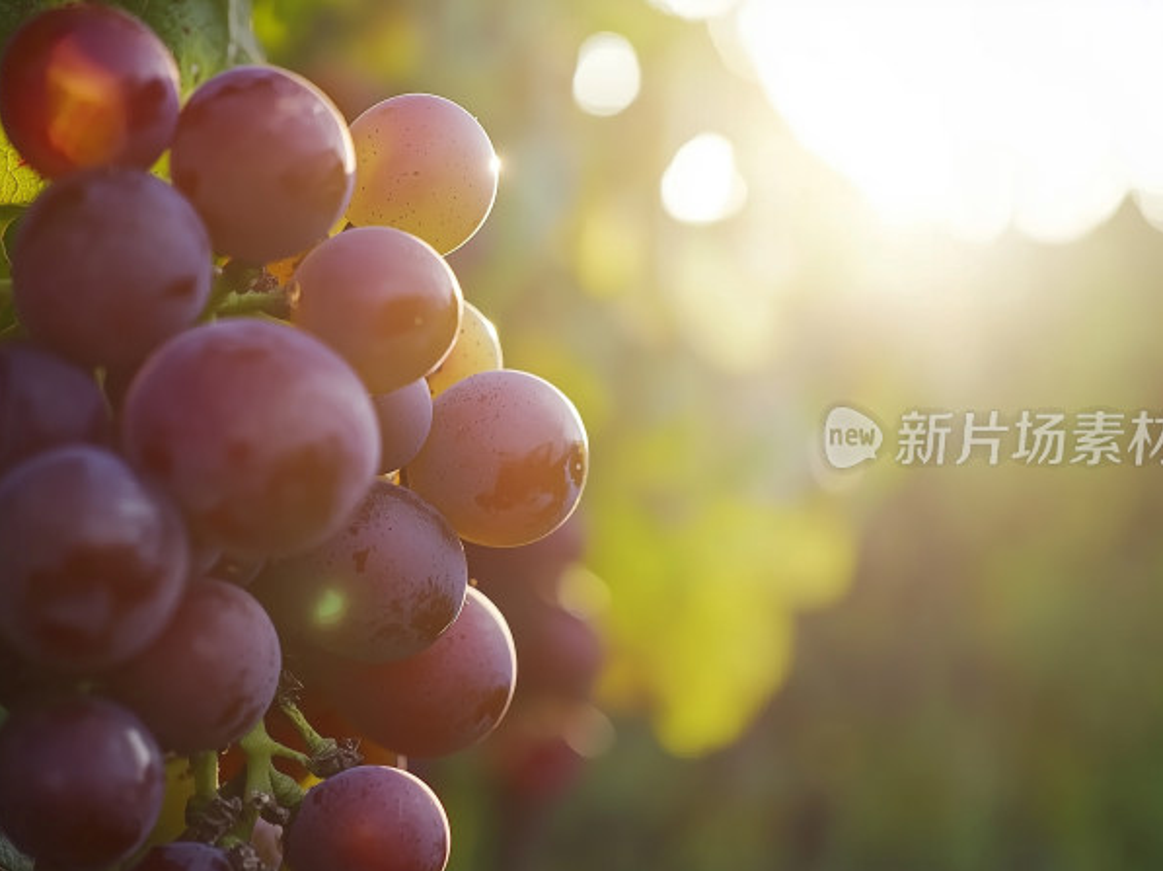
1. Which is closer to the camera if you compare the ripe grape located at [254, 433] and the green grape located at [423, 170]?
the ripe grape
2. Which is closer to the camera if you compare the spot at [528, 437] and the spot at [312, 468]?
the spot at [312, 468]
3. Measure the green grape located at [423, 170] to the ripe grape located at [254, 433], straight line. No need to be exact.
6 centimetres
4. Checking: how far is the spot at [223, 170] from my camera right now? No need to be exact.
22 centimetres
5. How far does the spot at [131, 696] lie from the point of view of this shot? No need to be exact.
21 centimetres
